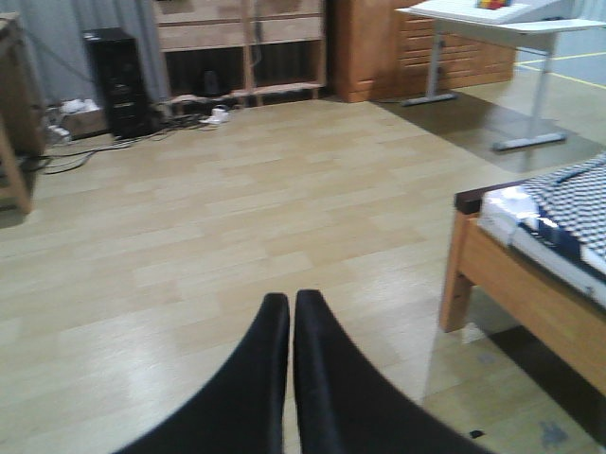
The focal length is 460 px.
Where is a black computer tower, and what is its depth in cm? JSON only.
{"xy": [112, 47], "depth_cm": 252.7}
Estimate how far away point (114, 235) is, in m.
1.921
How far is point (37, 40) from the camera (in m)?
2.803
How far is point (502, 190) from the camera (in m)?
1.118
